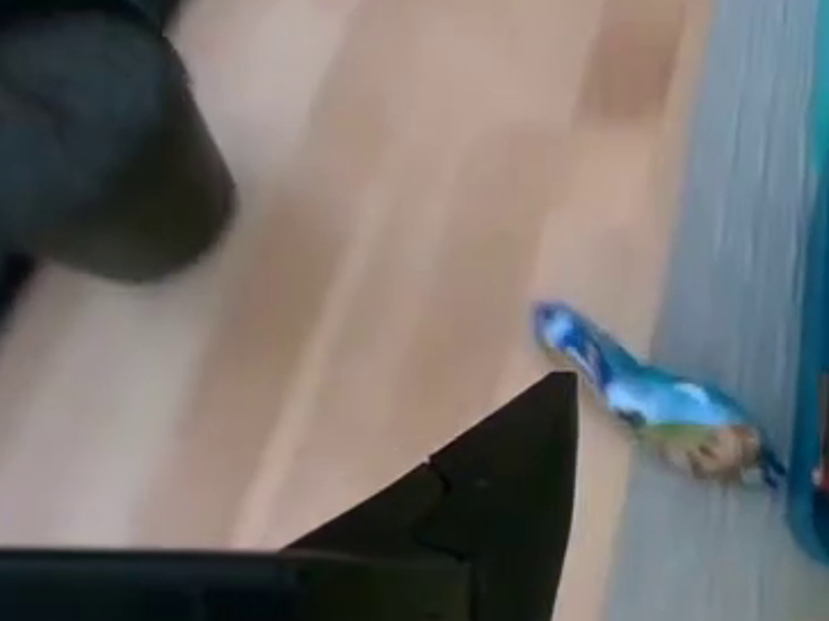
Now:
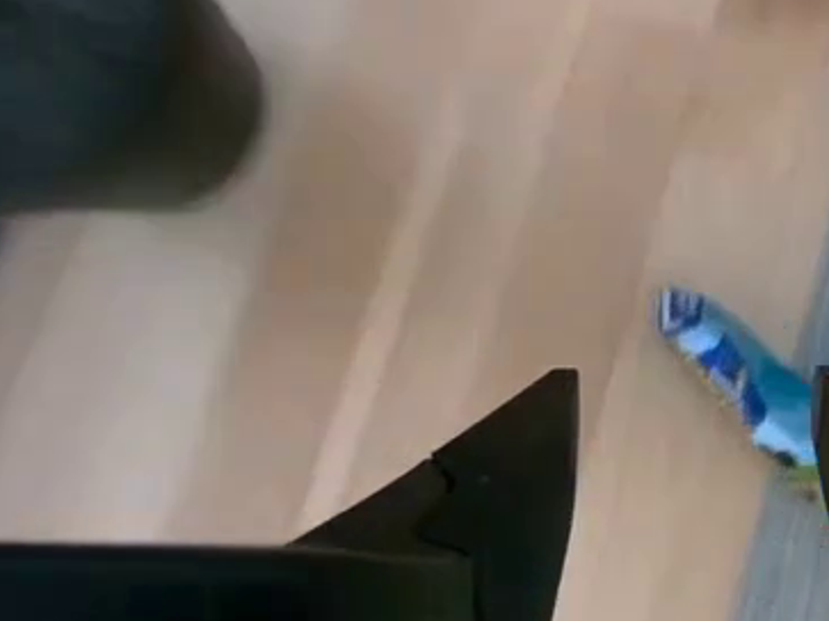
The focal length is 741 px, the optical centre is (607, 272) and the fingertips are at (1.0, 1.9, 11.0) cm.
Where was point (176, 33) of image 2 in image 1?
[173, 120]
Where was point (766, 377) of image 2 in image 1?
[615, 357]
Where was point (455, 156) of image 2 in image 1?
[379, 230]
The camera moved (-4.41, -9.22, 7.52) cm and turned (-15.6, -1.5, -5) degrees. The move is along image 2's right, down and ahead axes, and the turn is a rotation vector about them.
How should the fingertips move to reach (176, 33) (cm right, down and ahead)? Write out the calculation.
Match in image 1: (173, 120)
Lens distortion: small
With the camera's turn undone = (173, 120) rotated by (15.6, 1.5, 5) degrees = (179, -146)
Shift in y = -146 − 33 = -179 px
Pixels from centre = -146 − 272 = -418 px
Depth = (focal length × move down − pixels from centre × move ahead) ÷ shift = (741 × (-9.22) − (-418) × 7.52) ÷ (-179) = (-6832.02 − (-3143.36)) ÷ (-179) = -3688.66 ÷ (-179) = 20.6 cm
Right of the camera = (x − centre x) × depth ÷ focal length = (176 − 607) × 20.6 ÷ 741 = -12.0 cm
Down from the camera = (y − centre y) × depth ÷ focal length = (33 − 272) × 20.6 ÷ 741 = -6.6 cm
From the fingertips = (right, down, depth) − fingertips = (-12.0, -6.6, 20.6) − (1.0, 1.9, 11.0) = (-13.0, -8.5, 9.6) cm
If I closed now, would that point be between the fingertips? no
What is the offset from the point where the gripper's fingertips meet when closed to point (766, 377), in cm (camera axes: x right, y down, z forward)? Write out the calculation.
Match in image 1: (615, 357)
Lens distortion: small
With the camera's turn undone = (615, 357) rotated by (15.6, 1.5, 5) degrees = (636, 155)
Shift in y = 155 − 377 = -222 px
Pixels from centre = 155 − 272 = -117 px
Depth = (focal length × move down − pixels from centre × move ahead) ÷ shift = (741 × (-9.22) − (-117) × 7.52) ÷ (-222) = (-6832.02 − (-879.84)) ÷ (-222) = -5952.18 ÷ (-222) = 26.8 cm
Right of the camera = (x − centre x) × depth ÷ focal length = (766 − 607) × 26.8 ÷ 741 = 5.8 cm
Down from the camera = (y − centre y) × depth ÷ focal length = (377 − 272) × 26.8 ÷ 741 = 3.8 cm
From the fingertips = (right, down, depth) − fingertips = (5.8, 3.8, 26.8) − (1.0, 1.9, 11.0) = (4.8, 1.9, 15.8) cm
If I closed now, would that point be between the fingertips? no
